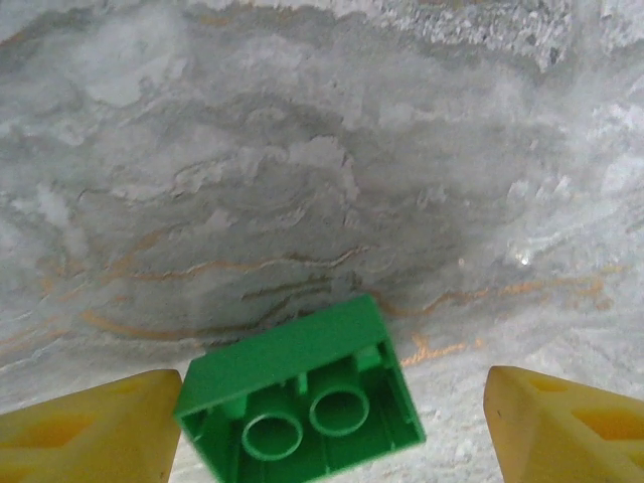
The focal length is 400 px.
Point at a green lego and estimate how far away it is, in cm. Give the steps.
Location: (303, 401)
Endpoints: (192, 441), (398, 366)
Size in pixels = √((398 - 192)² + (441 - 366)²) = 219 px
Actual size ≈ 4.6 cm
Depth = focal length · actual size / size in pixels = 400 · 4.6 / 219 = 8.4 cm
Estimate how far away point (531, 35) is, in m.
0.087
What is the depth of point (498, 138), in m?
0.093
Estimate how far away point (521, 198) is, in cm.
9.9
